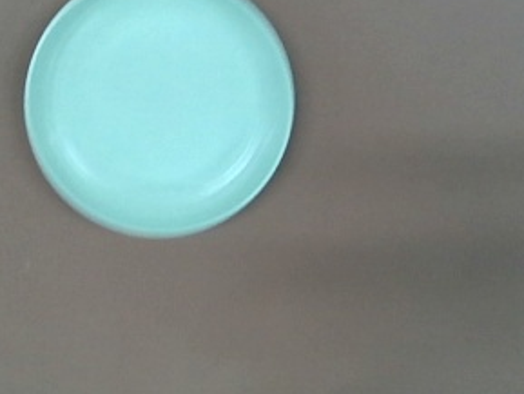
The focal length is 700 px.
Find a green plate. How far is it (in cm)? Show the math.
Location: (162, 100)
Endpoints: (24, 102), (294, 102)
Size in the image = 294 - 24 = 270 px
Actual size: about 20.0 cm
Depth = focal length * actual size / size in the image = 700 * 20.0 / 270 = 51.9 cm
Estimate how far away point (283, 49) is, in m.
0.51
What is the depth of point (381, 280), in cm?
58.7
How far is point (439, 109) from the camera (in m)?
0.55
